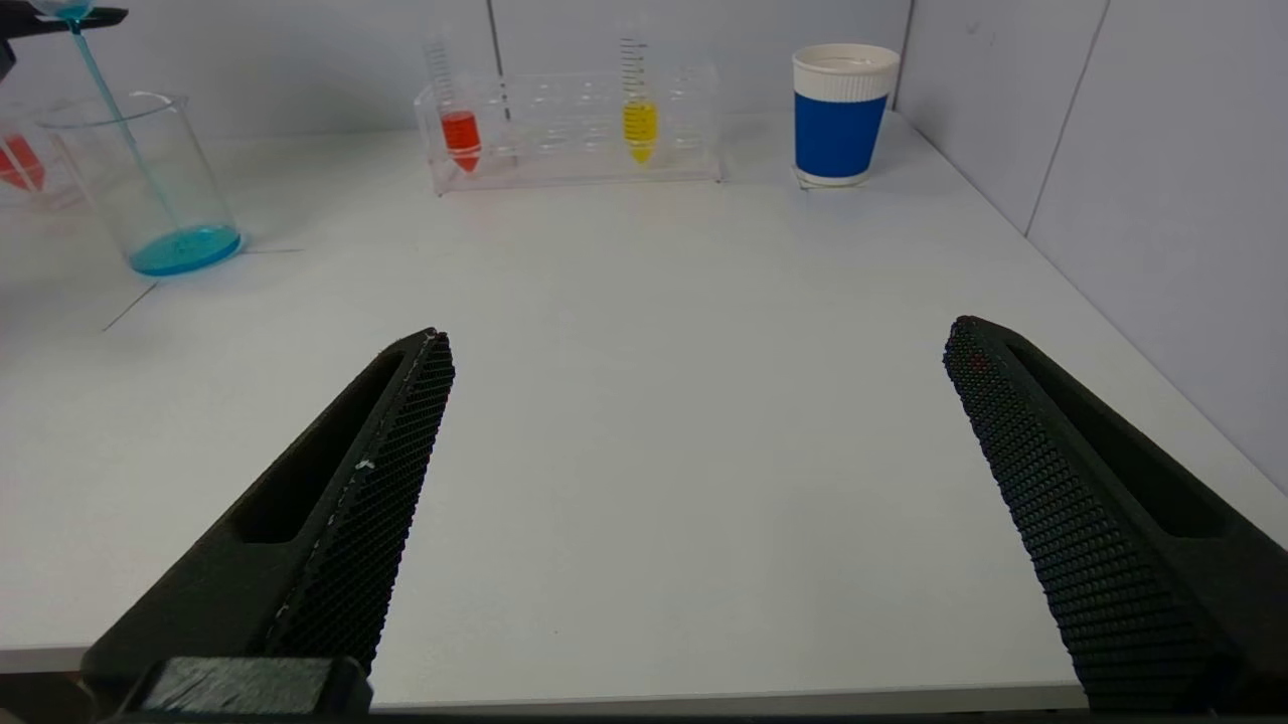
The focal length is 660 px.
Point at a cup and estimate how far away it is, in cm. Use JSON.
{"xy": [847, 73], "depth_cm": 45.7}
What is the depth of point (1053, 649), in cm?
21.7
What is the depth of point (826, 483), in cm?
27.8
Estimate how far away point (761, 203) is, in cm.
50.0
